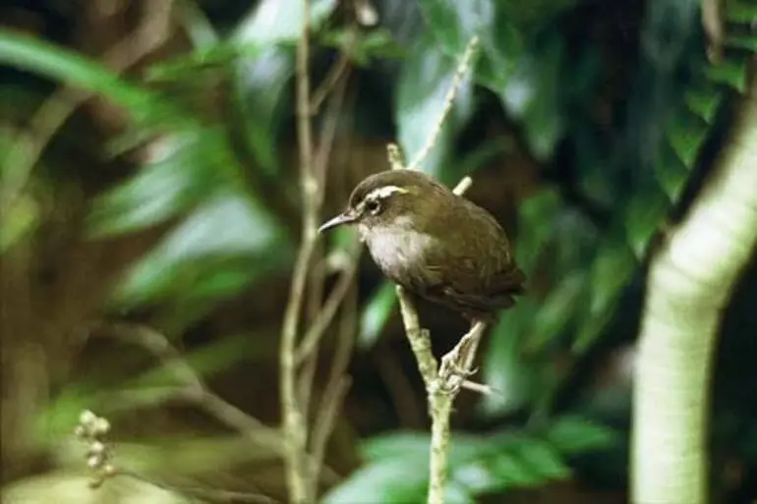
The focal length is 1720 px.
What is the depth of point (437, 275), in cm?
61.7
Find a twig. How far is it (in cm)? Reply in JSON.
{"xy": [317, 271], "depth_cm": 92.9}
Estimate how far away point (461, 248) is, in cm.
61.6
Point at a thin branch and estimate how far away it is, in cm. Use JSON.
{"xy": [447, 102], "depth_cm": 66.4}
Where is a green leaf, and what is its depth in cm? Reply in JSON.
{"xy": [207, 254], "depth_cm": 101.7}
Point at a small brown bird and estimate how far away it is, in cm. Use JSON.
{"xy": [435, 243], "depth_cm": 61.6}
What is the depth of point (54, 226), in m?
1.195
